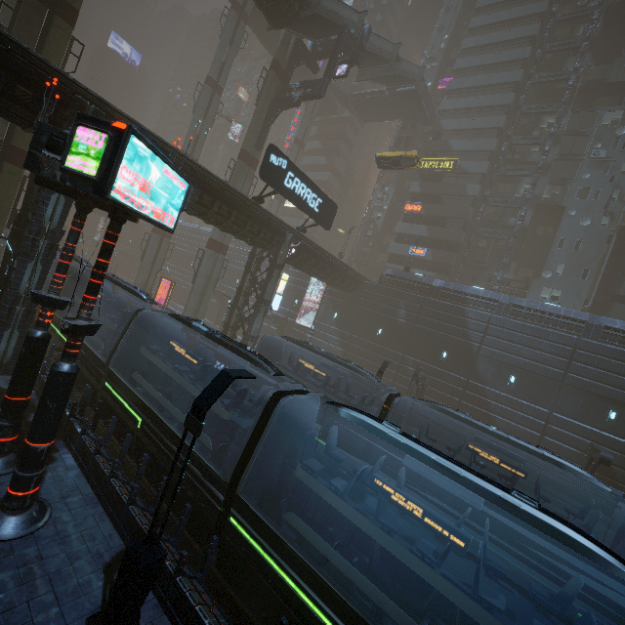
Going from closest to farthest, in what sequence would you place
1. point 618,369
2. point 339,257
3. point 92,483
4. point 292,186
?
point 92,483
point 292,186
point 618,369
point 339,257

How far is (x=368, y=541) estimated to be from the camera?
27.9 ft

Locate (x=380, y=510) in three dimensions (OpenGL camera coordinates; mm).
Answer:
(1431, -4170, -6590)

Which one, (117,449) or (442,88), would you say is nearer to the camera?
(117,449)

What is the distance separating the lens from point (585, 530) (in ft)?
31.2

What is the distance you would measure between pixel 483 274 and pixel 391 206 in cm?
1699

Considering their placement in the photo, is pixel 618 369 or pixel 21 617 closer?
pixel 21 617

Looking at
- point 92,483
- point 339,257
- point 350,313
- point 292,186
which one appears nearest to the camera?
point 92,483

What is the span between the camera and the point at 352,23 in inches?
1125

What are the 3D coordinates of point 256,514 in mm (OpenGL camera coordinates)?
(-1353, -4860, -7531)

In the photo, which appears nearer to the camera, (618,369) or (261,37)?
(618,369)

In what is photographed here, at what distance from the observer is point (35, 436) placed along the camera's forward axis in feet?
23.8

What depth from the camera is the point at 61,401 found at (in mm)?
7387

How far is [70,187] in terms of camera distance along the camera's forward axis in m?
8.41

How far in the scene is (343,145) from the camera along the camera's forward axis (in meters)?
55.7

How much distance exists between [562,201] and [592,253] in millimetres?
6987

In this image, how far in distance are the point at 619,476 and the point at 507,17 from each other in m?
53.6

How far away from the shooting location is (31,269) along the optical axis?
13047 mm

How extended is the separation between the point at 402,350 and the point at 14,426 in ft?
91.9

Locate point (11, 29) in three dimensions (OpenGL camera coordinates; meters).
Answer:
(-16.60, 15.58, -17.22)

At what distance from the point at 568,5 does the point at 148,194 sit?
6109 centimetres

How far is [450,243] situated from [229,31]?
36.1 meters

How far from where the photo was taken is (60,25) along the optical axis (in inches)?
723
